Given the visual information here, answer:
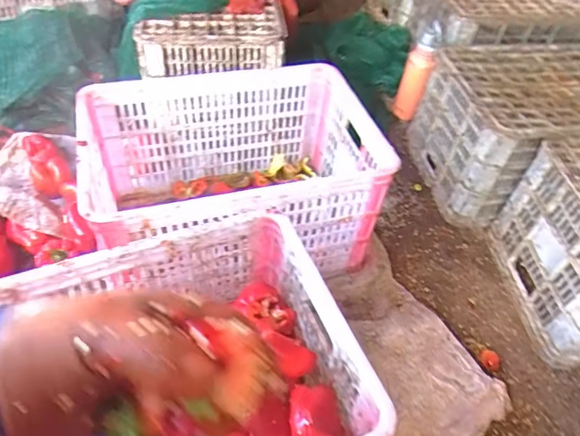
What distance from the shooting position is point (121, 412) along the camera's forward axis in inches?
8.87

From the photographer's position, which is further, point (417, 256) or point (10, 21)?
point (10, 21)

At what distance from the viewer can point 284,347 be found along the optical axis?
2.046 feet

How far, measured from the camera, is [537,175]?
913 millimetres

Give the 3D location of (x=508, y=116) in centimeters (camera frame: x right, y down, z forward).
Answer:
(45.2, -21.0, 95.2)

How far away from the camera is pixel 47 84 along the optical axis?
1.098 m

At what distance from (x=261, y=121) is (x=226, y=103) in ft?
0.304

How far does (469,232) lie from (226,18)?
2.563 ft

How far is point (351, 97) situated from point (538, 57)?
0.539 metres

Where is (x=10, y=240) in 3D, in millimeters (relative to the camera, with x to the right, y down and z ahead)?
(-555, 44, 912)

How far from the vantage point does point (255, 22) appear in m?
1.158

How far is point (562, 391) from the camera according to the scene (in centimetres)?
83.8

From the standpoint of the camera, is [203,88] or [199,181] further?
[199,181]

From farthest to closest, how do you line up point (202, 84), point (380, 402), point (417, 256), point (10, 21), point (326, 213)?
point (10, 21), point (417, 256), point (202, 84), point (326, 213), point (380, 402)

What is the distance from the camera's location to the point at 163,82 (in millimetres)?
898

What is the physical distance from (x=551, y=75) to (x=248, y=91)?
2.379 ft

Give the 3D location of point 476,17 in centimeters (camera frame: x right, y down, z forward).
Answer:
(52.2, -56.1, 128.3)

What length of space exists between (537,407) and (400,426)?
256 millimetres

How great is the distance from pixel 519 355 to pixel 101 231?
2.567 feet

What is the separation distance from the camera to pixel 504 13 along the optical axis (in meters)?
1.282

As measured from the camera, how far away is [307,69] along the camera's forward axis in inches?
39.13

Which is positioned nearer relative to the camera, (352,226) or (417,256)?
(352,226)

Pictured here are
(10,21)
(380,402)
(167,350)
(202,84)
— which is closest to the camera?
(167,350)
